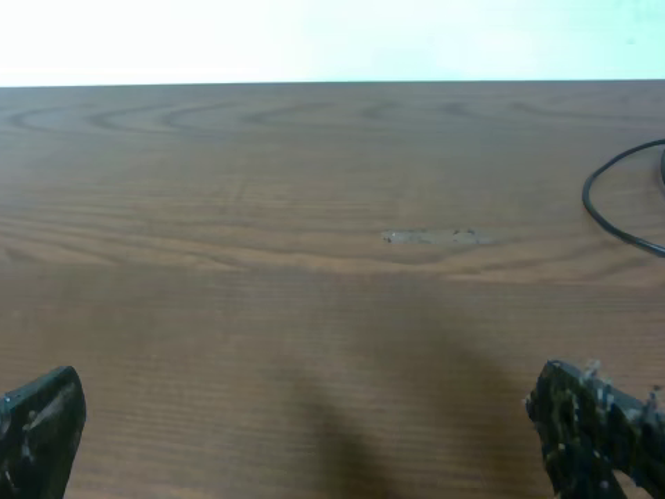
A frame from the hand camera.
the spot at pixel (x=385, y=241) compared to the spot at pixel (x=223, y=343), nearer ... spot at pixel (x=223, y=343)
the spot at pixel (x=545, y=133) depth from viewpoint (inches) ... 18.5
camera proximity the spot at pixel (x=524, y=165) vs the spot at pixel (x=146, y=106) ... spot at pixel (x=524, y=165)
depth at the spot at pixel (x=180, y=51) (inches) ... 22.3
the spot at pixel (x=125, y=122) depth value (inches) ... 20.1
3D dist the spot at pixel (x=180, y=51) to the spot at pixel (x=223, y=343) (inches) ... 17.4
